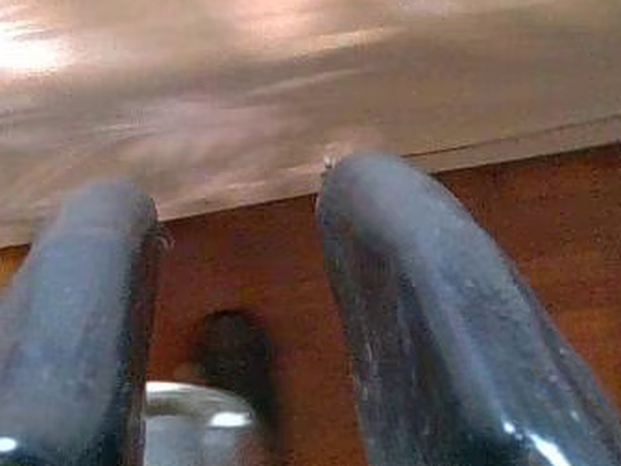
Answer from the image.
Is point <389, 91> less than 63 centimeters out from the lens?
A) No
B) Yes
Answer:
B
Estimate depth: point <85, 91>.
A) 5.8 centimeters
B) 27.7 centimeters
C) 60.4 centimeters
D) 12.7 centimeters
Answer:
B
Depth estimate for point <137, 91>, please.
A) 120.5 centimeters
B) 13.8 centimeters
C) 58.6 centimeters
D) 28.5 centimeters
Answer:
D
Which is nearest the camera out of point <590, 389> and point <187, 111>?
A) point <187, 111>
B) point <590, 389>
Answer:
B
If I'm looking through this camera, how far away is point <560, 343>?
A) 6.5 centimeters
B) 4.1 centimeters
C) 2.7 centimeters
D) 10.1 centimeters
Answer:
A
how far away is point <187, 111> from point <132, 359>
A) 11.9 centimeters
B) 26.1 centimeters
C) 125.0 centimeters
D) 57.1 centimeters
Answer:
B
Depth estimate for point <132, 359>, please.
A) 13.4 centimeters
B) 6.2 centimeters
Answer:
B
